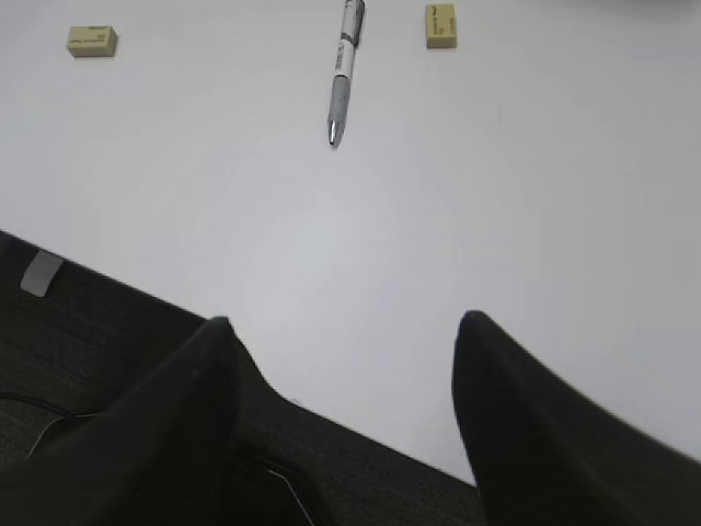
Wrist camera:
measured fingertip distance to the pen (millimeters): 283
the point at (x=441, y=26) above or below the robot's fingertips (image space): above
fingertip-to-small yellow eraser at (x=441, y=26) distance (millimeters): 343
